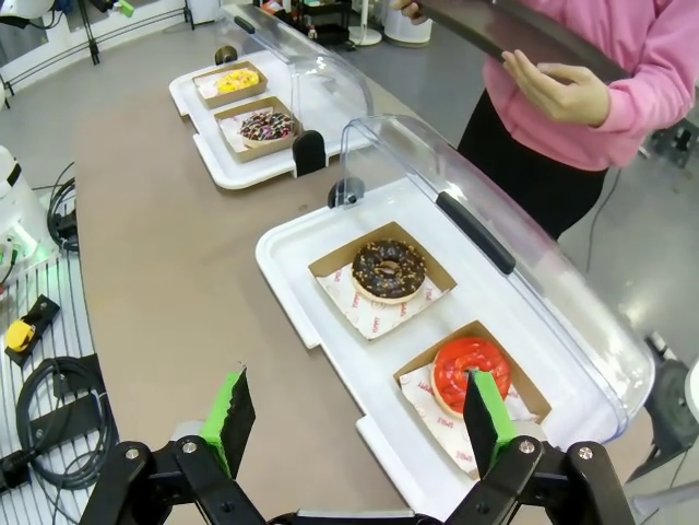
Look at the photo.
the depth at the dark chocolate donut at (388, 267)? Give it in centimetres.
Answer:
Its depth is about 50.2 cm.
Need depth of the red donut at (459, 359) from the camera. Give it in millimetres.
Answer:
About 419 mm from the camera.
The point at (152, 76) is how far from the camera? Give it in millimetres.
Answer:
Depth: 2675 mm.
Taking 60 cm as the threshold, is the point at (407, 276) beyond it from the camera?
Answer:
No.
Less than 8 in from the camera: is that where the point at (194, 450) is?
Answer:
Yes.
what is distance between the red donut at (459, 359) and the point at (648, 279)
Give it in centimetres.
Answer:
Best guess: 201.5 cm.
